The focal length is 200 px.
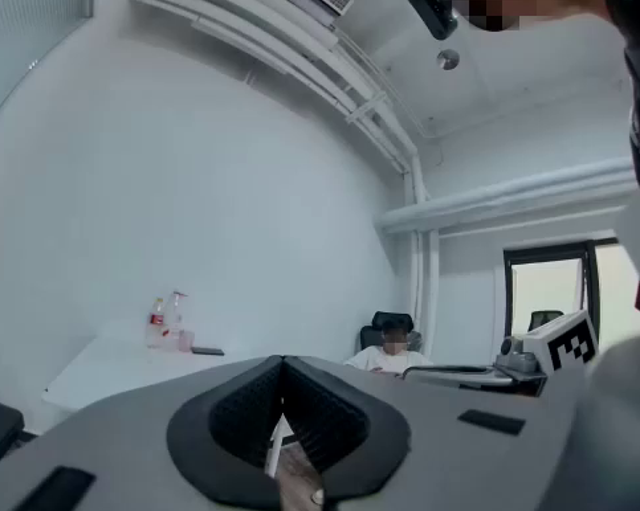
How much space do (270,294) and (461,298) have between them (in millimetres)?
1834

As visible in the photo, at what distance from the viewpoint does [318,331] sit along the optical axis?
148.4cm

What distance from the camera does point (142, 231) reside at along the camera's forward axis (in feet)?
2.42

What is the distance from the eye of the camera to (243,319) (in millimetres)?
1072

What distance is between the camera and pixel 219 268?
1008mm

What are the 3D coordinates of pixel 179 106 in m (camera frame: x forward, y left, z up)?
(0.895, 0.843, 0.972)

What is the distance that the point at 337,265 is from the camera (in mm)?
1705

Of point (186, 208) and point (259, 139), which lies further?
point (259, 139)

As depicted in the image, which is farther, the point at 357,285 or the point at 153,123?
the point at 357,285

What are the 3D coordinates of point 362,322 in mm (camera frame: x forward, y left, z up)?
(1889, -419, -640)

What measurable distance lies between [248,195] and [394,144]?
1.79m

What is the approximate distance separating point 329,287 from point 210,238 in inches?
38.77

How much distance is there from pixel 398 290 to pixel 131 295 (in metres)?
2.50

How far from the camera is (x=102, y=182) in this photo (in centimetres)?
59.5

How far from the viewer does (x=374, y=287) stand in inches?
82.08

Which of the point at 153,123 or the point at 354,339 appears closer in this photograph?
the point at 153,123

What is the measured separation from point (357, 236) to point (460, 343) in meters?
1.45

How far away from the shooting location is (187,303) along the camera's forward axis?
86.3 centimetres

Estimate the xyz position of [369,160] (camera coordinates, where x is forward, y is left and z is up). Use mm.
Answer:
(2390, -636, 1174)

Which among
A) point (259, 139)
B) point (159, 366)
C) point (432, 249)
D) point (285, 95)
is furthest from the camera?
point (432, 249)

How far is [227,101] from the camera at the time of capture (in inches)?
44.73

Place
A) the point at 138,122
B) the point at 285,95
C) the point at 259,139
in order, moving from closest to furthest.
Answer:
the point at 138,122
the point at 259,139
the point at 285,95

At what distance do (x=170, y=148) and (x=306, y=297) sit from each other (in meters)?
1.31
